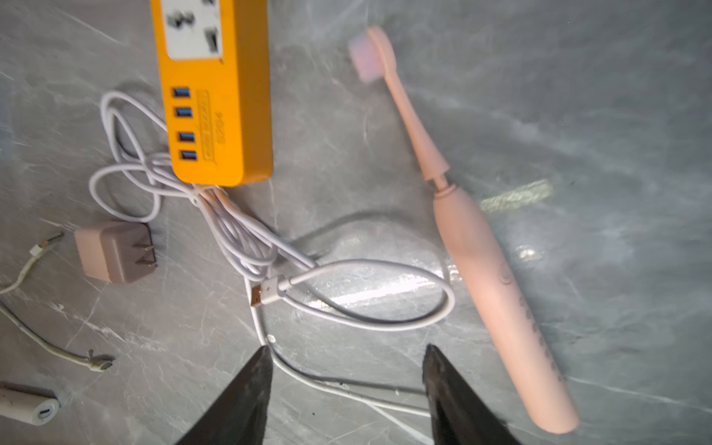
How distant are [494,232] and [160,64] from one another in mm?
203

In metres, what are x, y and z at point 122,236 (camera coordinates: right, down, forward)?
(-0.170, 0.013, 0.188)

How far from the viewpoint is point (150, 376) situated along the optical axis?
0.834ft

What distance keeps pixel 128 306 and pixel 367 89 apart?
28.0cm

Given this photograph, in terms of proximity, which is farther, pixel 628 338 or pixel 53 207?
pixel 53 207

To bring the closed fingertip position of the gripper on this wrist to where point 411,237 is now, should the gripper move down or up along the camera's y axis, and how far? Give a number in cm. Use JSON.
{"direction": "up", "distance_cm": 3.9}

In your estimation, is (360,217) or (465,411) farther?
(360,217)

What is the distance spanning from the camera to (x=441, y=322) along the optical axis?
16.2cm

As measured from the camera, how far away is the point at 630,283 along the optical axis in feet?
0.427

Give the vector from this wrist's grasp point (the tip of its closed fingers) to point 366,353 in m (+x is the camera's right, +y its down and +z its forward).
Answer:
(0.012, 0.042, 0.087)

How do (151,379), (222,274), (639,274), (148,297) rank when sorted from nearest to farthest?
(639,274), (222,274), (148,297), (151,379)

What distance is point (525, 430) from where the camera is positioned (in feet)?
0.540

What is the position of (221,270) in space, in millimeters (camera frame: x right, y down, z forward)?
(-100, 39, 198)

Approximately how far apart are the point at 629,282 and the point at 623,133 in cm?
7.2

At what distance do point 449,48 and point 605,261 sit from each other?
132 millimetres

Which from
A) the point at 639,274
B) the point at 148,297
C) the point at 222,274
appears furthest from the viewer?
the point at 148,297

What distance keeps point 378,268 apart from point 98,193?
24.4cm

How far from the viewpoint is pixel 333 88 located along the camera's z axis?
0.474 feet

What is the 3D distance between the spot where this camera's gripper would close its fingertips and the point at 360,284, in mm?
76

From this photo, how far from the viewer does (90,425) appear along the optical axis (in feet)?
1.012

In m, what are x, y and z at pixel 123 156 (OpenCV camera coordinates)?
(-0.175, -0.044, 0.194)

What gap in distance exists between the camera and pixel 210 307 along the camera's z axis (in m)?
0.210

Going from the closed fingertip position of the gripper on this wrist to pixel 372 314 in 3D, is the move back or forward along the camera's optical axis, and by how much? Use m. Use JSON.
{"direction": "forward", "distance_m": 0.078}

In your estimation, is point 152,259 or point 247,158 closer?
point 247,158

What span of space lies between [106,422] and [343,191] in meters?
0.401

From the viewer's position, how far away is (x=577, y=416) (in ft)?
0.439

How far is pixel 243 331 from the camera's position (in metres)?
0.207
